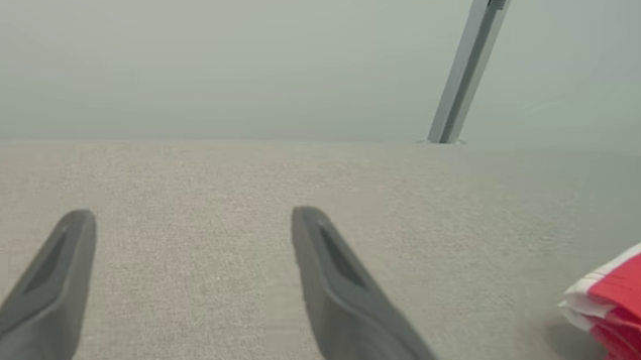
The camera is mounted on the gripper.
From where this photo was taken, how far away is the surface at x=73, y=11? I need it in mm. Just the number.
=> 649
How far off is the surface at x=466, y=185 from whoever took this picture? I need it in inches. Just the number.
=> 19.0
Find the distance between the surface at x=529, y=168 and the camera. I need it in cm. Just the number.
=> 55.2
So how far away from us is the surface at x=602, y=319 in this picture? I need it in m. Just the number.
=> 0.281
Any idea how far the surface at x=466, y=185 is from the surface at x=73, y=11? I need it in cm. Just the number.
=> 55.5
